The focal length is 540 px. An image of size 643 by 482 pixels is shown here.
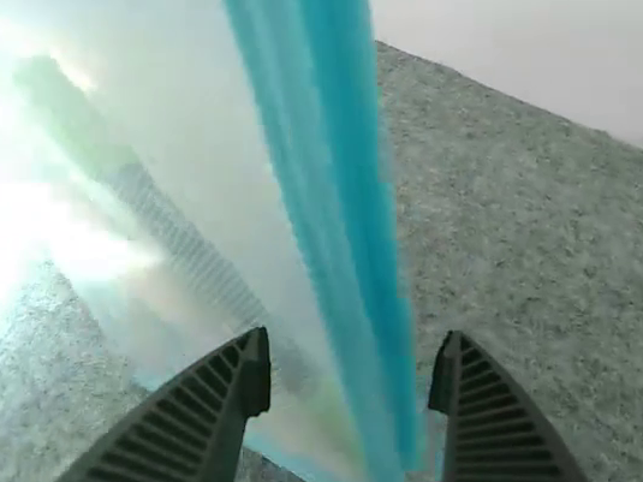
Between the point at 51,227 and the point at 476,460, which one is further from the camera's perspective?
the point at 51,227

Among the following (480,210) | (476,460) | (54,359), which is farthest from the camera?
(480,210)

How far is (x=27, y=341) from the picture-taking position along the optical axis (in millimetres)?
233

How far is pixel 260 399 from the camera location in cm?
12.4

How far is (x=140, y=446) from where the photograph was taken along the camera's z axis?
0.088m

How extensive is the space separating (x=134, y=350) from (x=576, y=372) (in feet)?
0.609

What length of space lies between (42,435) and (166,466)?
0.503 feet

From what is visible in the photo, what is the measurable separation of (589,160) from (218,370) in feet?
0.867

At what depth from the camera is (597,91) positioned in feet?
1.006

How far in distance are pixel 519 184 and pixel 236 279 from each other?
0.160m

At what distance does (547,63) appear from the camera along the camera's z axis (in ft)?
1.029

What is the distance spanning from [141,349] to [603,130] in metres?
0.278

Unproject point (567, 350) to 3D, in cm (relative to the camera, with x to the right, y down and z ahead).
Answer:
(10.5, 4.7, 23.4)

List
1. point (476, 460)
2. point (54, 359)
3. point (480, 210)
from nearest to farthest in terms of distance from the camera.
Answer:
point (476, 460) → point (54, 359) → point (480, 210)

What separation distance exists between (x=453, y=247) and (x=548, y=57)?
133 mm

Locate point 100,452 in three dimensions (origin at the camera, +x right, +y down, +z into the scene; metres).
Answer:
(-0.035, 0.033, 0.085)

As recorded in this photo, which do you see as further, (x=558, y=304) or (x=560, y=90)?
(x=560, y=90)

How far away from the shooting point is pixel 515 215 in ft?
0.914

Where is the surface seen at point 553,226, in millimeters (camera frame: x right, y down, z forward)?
(116, -7, 275)

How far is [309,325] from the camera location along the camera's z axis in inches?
9.04

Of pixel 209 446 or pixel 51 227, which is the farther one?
pixel 51 227

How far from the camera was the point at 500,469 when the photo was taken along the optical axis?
0.084m

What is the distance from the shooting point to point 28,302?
24.5cm
